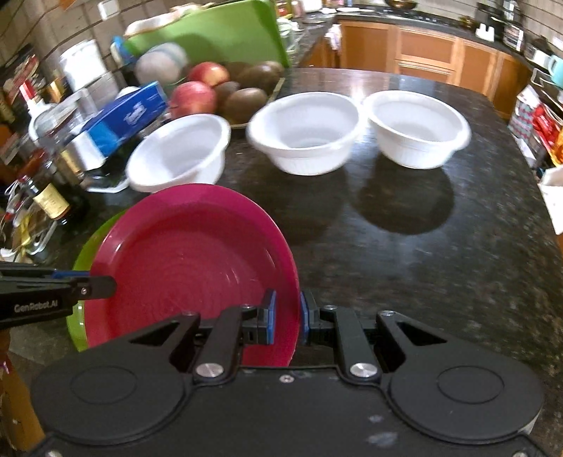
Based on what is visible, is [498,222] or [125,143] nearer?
[498,222]

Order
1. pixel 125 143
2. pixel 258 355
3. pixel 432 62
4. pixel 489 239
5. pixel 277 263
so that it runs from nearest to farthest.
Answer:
pixel 258 355 → pixel 277 263 → pixel 489 239 → pixel 125 143 → pixel 432 62

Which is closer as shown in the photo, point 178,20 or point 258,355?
point 258,355

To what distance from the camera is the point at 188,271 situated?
7.00 inches

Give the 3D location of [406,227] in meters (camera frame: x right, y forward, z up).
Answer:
(0.122, 0.251, 0.004)

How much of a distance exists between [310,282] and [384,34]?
247.6 centimetres

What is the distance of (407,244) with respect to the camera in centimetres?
24.0

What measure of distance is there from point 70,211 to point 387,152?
18.15 inches

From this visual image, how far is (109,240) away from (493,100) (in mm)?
3061

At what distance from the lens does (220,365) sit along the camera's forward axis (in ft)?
0.187

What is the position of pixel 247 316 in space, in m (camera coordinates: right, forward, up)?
(-0.016, 0.097, -0.033)

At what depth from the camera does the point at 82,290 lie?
0.496ft

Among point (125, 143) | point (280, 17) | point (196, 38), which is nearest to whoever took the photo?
point (125, 143)

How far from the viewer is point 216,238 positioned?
0.183m

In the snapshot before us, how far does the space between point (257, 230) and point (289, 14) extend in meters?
2.188

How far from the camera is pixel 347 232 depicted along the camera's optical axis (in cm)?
25.8

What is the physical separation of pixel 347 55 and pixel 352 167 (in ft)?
7.803

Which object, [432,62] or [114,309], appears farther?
[432,62]

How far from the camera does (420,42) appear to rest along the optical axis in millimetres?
1663

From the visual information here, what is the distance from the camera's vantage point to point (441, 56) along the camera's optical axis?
1.698 metres

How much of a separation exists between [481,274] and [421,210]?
0.097 metres

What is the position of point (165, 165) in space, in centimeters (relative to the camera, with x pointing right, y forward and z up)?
(-17.0, 32.7, 9.1)

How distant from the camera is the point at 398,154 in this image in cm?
26.6
